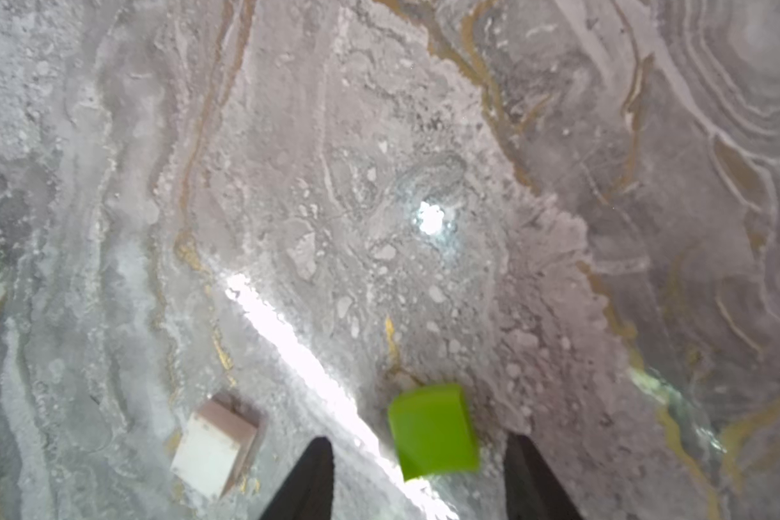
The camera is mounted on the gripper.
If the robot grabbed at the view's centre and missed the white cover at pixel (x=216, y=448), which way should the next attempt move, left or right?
left

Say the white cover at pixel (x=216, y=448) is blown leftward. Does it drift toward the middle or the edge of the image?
the edge

